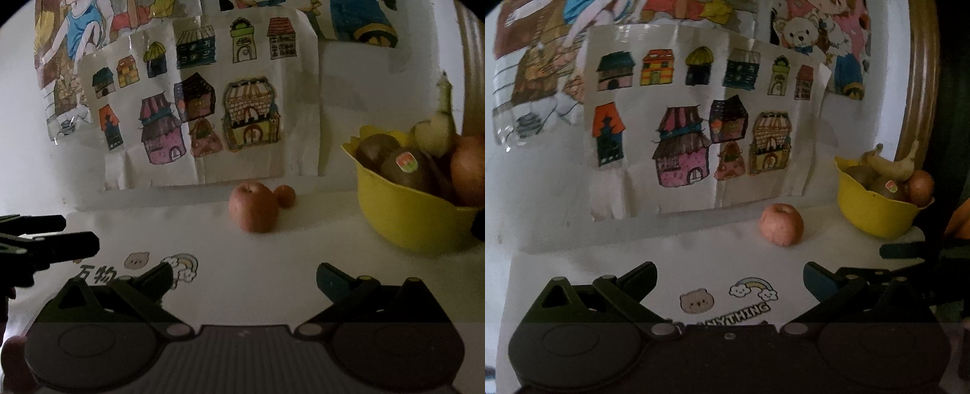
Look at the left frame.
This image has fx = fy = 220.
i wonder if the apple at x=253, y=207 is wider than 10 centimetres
Nope

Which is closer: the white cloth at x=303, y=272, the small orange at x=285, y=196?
Of the white cloth at x=303, y=272 and the small orange at x=285, y=196, the camera is closer to the white cloth.

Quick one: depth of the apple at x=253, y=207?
The apple at x=253, y=207 appears at a camera distance of 26.9 centimetres.

